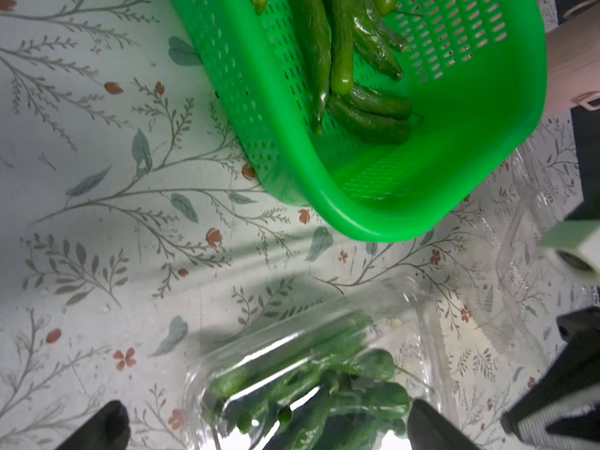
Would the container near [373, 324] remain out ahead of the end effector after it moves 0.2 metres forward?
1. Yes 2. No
2
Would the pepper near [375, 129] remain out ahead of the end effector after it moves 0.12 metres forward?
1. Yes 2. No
1
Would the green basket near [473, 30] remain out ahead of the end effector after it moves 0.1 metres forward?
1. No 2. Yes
2
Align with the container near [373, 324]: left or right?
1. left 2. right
2
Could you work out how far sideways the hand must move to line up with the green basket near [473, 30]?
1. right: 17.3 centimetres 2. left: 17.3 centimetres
1
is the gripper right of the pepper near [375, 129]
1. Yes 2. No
2
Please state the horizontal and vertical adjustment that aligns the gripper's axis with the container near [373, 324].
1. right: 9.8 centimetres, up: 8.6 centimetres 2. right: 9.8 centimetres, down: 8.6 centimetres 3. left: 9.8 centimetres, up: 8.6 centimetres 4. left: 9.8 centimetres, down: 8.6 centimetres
2
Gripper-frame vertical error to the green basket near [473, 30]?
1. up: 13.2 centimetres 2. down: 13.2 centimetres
1
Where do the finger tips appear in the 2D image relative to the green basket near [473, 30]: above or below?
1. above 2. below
2
